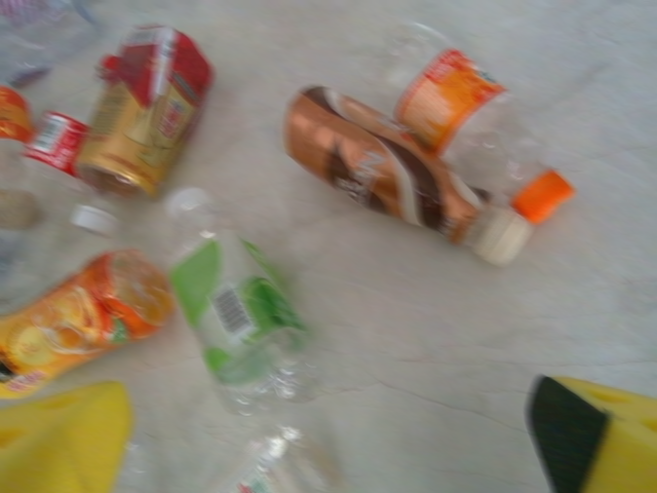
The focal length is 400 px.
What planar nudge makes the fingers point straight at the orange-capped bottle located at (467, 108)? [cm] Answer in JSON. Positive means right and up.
{"right_cm": 8.2, "up_cm": 4.2}
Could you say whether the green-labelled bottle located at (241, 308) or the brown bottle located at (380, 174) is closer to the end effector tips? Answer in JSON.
{"result": "green-labelled bottle"}
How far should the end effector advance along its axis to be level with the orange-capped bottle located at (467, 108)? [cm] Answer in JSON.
{"result_cm": 17.9}
